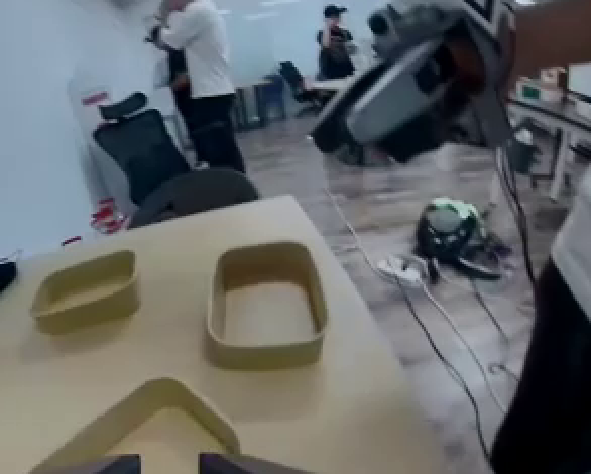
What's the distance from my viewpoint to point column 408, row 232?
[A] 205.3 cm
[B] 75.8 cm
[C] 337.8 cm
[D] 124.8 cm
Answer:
A
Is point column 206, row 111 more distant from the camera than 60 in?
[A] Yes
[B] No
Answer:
A
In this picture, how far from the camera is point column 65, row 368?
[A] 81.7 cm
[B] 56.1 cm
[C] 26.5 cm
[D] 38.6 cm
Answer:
C
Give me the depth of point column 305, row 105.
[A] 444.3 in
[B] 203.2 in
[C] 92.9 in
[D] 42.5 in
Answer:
B
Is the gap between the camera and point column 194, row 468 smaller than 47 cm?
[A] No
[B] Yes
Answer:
B
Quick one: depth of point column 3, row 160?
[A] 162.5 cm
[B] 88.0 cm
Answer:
B
